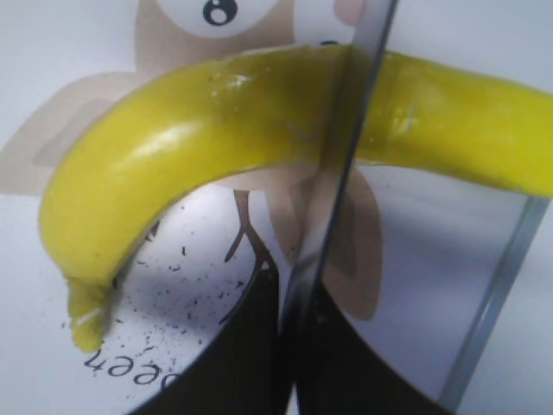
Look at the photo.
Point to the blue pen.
Not visible
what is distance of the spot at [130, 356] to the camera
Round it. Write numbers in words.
Six inches
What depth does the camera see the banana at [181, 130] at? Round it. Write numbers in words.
Four inches
